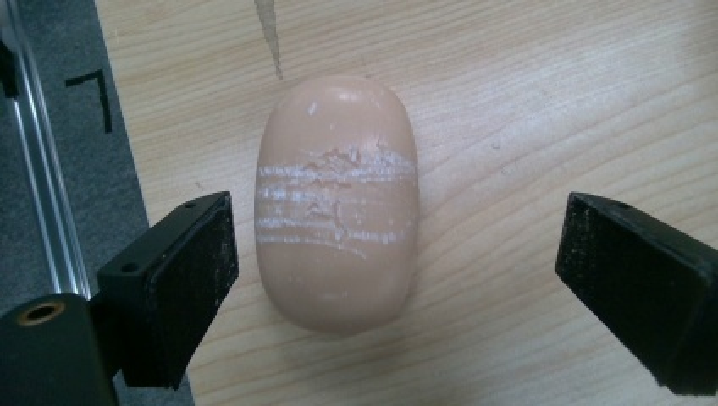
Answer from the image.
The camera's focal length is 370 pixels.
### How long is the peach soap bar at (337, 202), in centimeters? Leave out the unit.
8.9

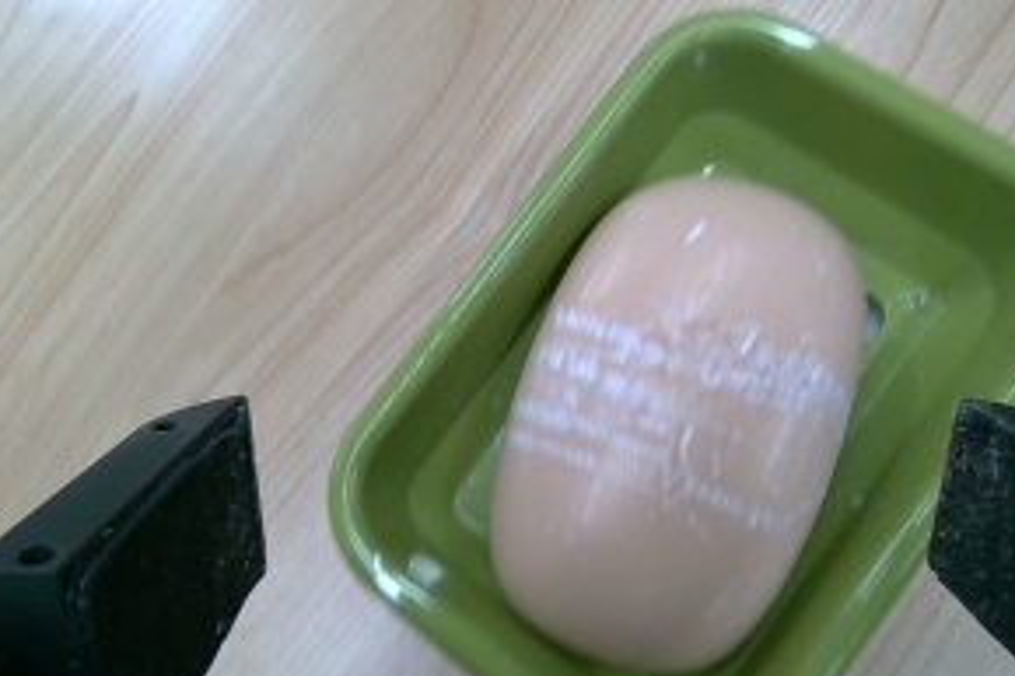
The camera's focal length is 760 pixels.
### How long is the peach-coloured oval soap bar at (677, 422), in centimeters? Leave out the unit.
9.1

